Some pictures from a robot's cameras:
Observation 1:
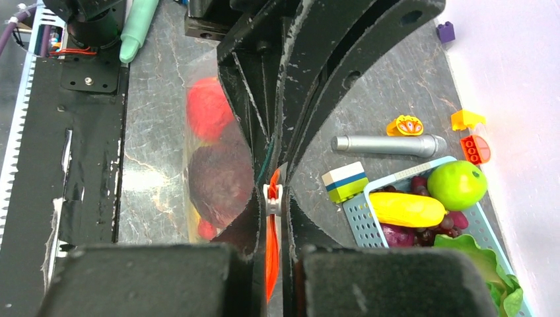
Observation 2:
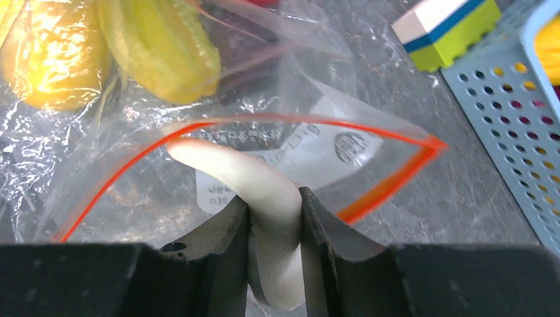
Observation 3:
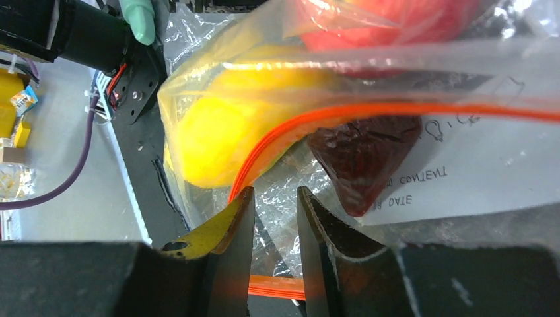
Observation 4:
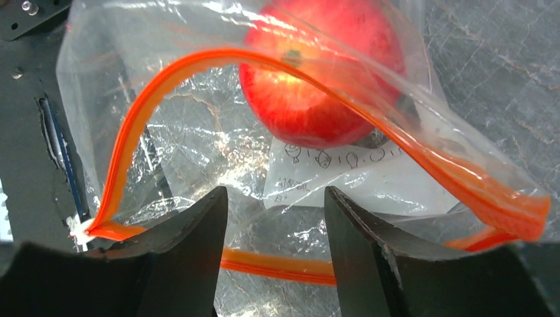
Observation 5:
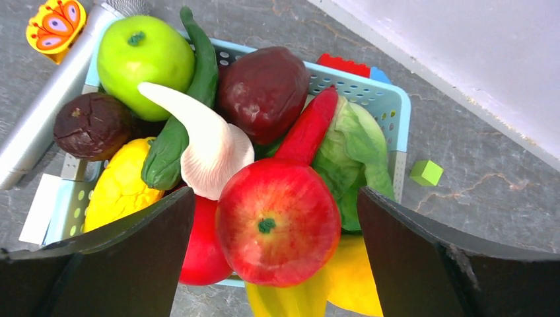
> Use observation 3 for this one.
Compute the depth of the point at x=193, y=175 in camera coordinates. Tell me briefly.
Somewhere near 6.4 inches.
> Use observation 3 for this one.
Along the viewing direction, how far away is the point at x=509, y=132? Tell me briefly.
Somewhere near 4.9 inches.
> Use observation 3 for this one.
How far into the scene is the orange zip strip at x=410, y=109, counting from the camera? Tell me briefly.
Approximately 5.6 inches.
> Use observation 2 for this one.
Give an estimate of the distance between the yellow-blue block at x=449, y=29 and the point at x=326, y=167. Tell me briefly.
Somewhere around 5.6 inches.
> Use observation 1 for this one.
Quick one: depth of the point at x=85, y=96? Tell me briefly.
Maybe 16.0 inches.
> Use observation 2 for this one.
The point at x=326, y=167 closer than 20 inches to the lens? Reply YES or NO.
YES
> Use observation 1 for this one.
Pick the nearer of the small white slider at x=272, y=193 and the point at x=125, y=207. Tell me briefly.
The small white slider at x=272, y=193 is closest.
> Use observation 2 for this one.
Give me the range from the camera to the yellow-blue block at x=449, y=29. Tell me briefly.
I'd say 8.6 inches.
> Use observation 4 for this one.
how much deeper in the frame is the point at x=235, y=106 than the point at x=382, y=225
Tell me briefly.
It's 3.9 inches deeper.
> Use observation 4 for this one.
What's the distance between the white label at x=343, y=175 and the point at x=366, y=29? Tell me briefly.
The distance is about 3.2 inches.
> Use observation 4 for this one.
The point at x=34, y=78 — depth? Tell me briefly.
8.7 inches.
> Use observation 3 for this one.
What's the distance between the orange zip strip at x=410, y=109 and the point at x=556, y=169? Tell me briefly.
2.4 inches or so.
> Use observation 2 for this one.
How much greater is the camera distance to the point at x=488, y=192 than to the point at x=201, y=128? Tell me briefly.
Roughly 2.6 inches farther from the camera.
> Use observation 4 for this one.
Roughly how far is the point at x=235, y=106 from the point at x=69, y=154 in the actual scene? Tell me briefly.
They're about 5.0 inches apart.
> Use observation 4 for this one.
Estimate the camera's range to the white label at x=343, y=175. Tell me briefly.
6.7 inches or so.
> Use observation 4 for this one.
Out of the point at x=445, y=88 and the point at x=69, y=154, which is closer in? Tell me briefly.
The point at x=445, y=88.
